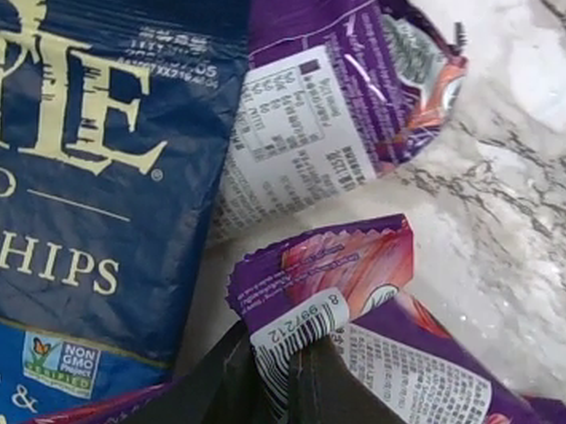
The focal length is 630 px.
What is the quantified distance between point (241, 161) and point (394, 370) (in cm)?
6.9

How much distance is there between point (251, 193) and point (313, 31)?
45mm

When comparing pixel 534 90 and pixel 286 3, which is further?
pixel 534 90

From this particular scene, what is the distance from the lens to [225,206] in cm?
17.3

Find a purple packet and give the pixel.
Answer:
(346, 327)

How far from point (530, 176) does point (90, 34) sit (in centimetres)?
13.9

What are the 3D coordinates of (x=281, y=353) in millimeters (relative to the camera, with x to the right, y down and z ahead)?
(0, 28, 123)

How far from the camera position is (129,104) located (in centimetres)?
15.7

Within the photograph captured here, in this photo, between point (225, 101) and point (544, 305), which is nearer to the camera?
point (225, 101)

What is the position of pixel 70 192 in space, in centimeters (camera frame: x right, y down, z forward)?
(-5.5, -0.5, 16.6)

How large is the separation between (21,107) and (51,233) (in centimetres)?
3.3

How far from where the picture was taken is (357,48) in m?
0.150

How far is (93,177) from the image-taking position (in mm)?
164

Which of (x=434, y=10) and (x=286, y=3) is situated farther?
(x=434, y=10)

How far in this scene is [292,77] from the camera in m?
0.153

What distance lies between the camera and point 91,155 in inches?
6.40

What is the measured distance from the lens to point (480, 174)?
20.3cm

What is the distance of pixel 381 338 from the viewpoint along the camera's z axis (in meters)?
0.168
